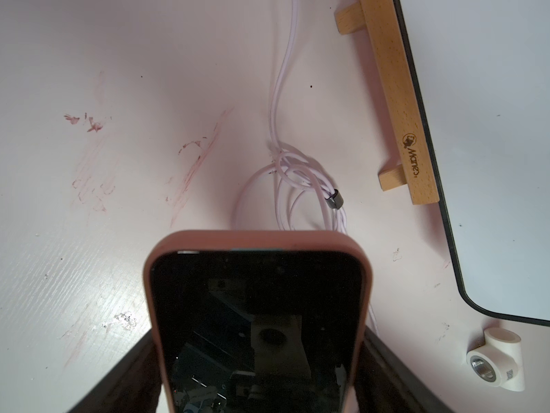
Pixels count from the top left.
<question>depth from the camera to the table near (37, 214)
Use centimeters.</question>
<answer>16.1 cm</answer>
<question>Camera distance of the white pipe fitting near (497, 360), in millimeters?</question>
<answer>320 mm</answer>
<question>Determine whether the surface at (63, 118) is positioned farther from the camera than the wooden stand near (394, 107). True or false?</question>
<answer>false</answer>
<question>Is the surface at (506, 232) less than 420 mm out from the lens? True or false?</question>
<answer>true</answer>
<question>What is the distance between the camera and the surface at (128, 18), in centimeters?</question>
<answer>17.3 cm</answer>
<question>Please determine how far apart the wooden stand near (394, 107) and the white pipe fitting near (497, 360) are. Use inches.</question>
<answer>13.4 in</answer>
